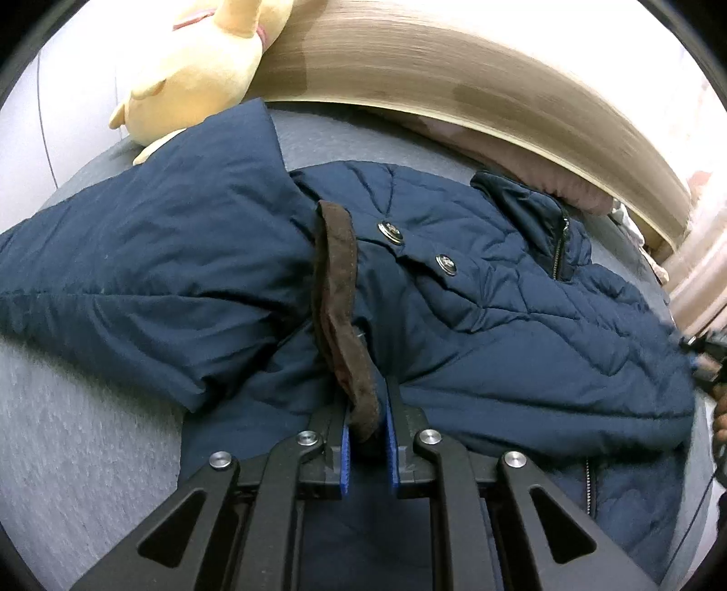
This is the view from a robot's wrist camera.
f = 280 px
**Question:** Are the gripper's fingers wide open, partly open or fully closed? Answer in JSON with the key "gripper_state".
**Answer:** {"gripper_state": "partly open"}

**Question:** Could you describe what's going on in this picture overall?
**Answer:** A dark blue padded jacket with a brown collar is spread out on a grey fabric surface, with a black two-fingered gripper at its collar. Behind it are a curved beige panel and part of a pale yellow plush toy. Part of another dark device is visible at the right edge.

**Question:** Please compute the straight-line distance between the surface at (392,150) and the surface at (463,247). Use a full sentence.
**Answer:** The surface at (463,247) lies at a distance from the surface at (392,150) of about 22.6 cm.

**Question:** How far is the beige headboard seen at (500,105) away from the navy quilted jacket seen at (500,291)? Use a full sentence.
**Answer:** As the crow flies, the beige headboard seen at (500,105) to the navy quilted jacket seen at (500,291) is 32.9 cm.

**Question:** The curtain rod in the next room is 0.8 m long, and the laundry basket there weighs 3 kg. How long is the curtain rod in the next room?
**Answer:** 0.8 m

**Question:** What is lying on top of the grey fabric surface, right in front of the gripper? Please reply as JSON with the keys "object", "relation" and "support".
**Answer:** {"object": "navy jacket", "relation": "on", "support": "grey fabric surface"}

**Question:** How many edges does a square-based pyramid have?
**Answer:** A square-based pyramid has eight edges.

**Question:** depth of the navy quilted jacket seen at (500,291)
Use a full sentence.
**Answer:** The camera sees the navy quilted jacket seen at (500,291) at a depth of 17.1 cm.

